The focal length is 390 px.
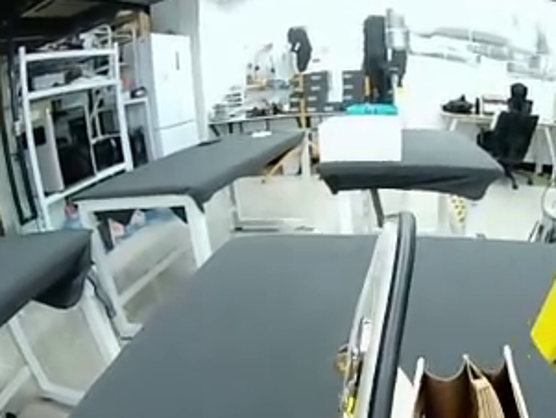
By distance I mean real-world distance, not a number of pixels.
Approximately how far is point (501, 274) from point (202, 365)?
1.558ft

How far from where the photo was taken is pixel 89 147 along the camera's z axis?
11.667 ft

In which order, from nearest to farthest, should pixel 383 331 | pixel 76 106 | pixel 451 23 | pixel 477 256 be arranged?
pixel 383 331 → pixel 477 256 → pixel 451 23 → pixel 76 106

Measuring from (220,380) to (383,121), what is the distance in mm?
1386

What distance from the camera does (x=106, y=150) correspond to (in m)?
3.866

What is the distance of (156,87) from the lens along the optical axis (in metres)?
4.484

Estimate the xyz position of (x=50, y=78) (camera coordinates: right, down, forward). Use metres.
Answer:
(-2.117, -1.286, 3.034)

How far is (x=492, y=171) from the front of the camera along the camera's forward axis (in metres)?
1.316

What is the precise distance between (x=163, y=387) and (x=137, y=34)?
520.7 cm

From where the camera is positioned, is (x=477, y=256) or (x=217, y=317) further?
(x=477, y=256)

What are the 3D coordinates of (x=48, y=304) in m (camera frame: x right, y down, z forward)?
(-0.698, 0.237, 1.004)

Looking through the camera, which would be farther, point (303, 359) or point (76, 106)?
point (76, 106)

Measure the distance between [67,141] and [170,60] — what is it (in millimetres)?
1966

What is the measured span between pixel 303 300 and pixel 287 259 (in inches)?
6.00

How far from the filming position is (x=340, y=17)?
5.284m

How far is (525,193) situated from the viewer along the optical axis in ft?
13.174

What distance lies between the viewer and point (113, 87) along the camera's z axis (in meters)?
3.953

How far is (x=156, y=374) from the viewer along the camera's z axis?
1.402 ft

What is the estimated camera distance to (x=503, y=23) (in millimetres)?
1175

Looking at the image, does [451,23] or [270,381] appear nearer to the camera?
[270,381]

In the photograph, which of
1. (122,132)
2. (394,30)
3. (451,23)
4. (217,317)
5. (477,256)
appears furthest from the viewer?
(122,132)

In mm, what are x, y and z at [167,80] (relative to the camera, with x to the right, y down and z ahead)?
(-1452, -1675, 4721)

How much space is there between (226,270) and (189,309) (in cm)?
12.8
